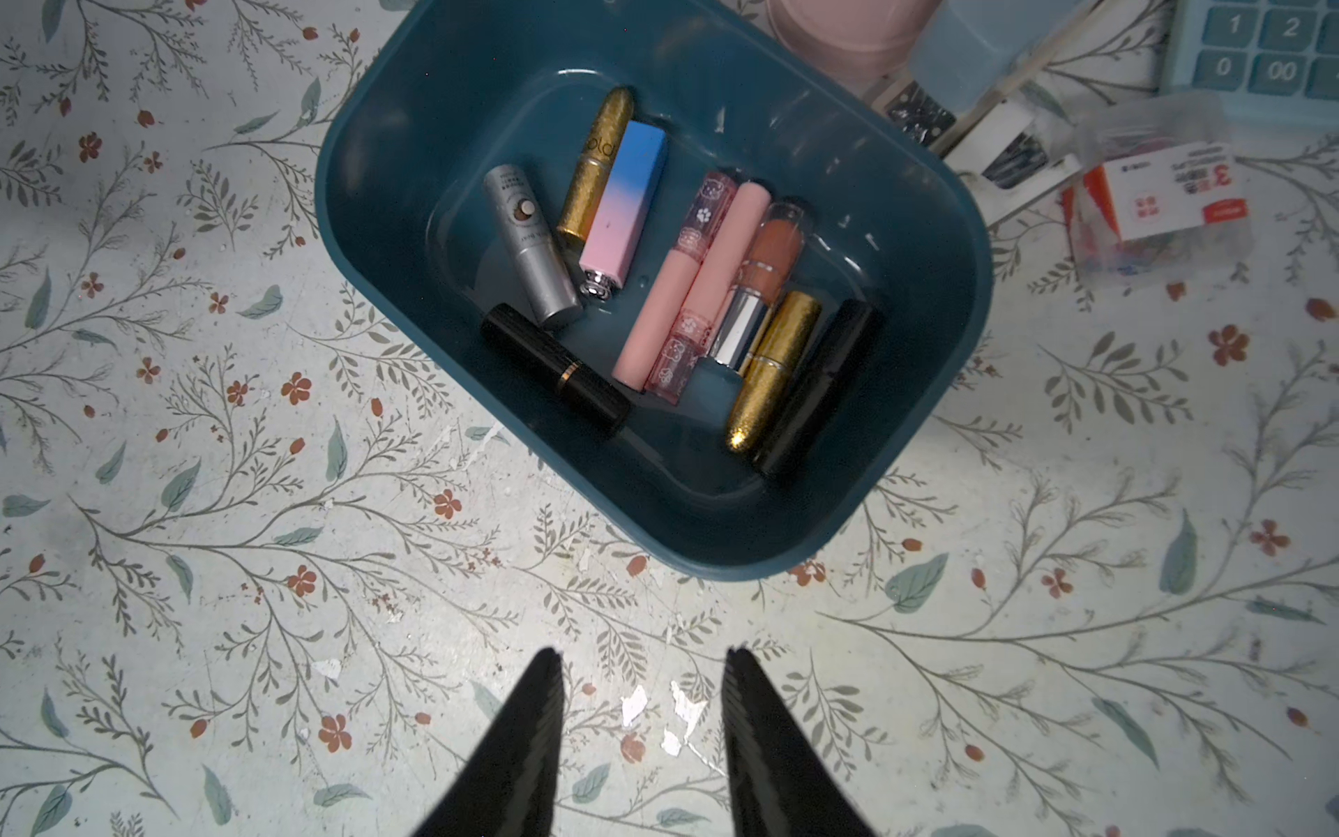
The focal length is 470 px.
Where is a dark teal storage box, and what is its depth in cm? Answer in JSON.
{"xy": [485, 85], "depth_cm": 22.8}
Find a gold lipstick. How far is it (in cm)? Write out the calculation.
Pixel: (778, 356)
Opposite edges: (735, 452), (804, 293)
Apparent span = √((804 - 735)² + (452 - 293)²) = 173 px
Real span ≈ 7.4 cm
Distance from the camera = focal length · real span / apparent span = 470 · 7.4 / 173 = 20.1 cm
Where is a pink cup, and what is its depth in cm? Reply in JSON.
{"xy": [853, 36], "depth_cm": 21.4}
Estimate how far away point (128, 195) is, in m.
0.275
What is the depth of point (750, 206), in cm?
22.0
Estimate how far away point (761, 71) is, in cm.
17.9
